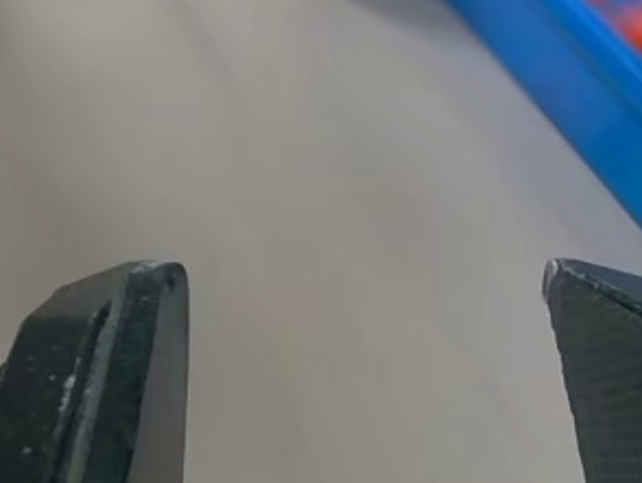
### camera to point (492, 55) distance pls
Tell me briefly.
About 16.4 inches.

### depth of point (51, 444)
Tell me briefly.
Somewhere near 2.4 inches.

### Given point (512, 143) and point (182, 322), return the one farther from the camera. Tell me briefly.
Point (512, 143), I'd say.

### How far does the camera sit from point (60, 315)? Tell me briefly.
3.0 inches from the camera.

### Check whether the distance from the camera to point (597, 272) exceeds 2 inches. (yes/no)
Yes

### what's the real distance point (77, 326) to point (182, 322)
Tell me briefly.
0.8 inches or so.

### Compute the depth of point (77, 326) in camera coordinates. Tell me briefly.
Roughly 2.9 inches.

